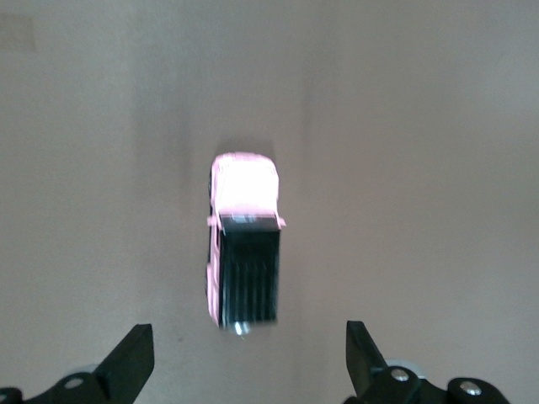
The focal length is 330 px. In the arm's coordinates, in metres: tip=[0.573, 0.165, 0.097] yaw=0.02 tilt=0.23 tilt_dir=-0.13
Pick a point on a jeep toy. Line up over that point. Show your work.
Jeep toy: pixel (242, 252)
Going straight down, the gripper lands at: (239, 294)
Gap right in the picture ~ 0.004 m
Gap up in the picture ~ 0.028 m
Picture right, in the arm's axes = (cos(yaw), sin(yaw)) = (cos(0.02), sin(0.02)) = (1.000, 0.020)
Picture up, in the arm's axes = (-sin(yaw), cos(yaw)) = (-0.020, 1.000)
Move = gap right * picture right + gap up * picture up = 0.004 * (1.000, 0.020) + 0.028 * (-0.020, 1.000) = (0.003, 0.028) m
Goal = tip + move = (0.573, 0.165) + (0.003, 0.028) = (0.576, 0.193) m
Distance to move = sqrt(0.003**2 + 0.028**2) = 0.028 m
Lined up already (within 0.02 m)? 0.028 >= 0.02, so no
